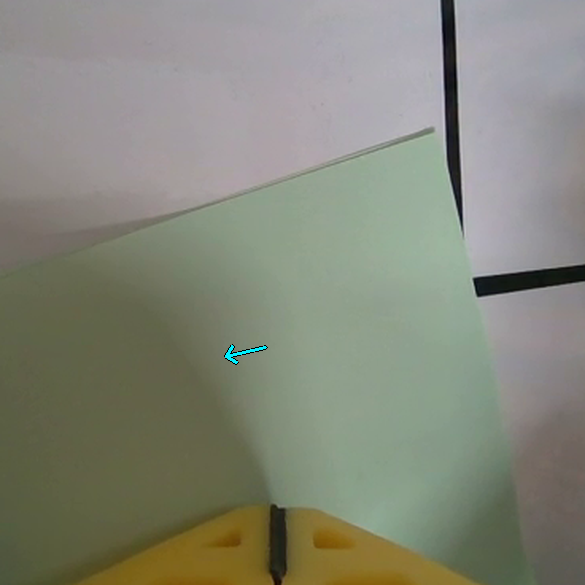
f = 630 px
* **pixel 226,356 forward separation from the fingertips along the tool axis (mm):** 10
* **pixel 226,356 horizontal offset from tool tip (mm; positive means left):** +8
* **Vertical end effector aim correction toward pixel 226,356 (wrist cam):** up
